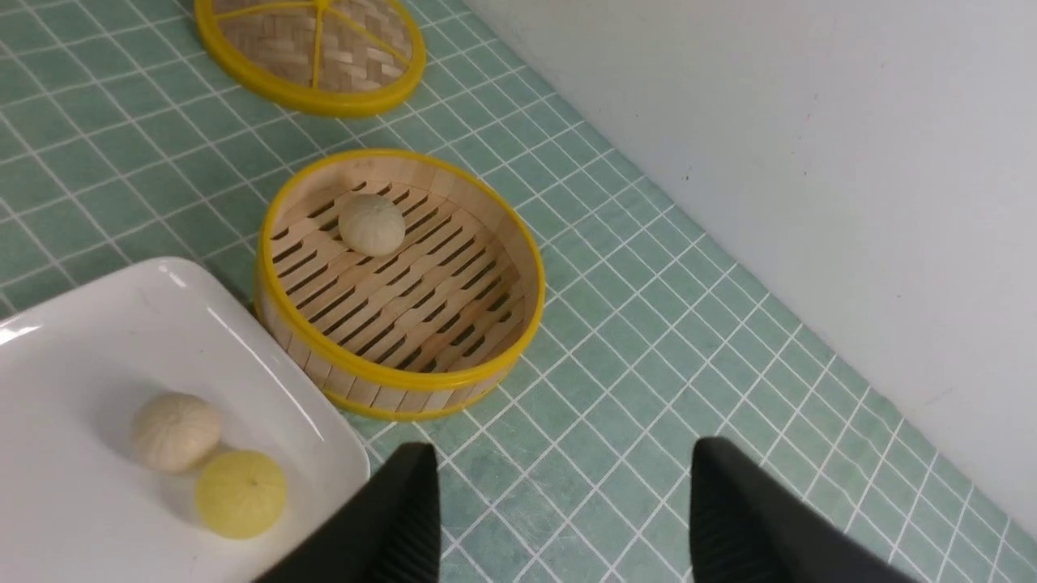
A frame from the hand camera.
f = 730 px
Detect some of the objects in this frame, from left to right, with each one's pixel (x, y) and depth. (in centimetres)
white tray: [76, 367], 49.0 cm
yellow ball: [240, 494], 44.6 cm
woven bamboo lid: [334, 57], 73.5 cm
bamboo steamer basket: [426, 329], 59.1 cm

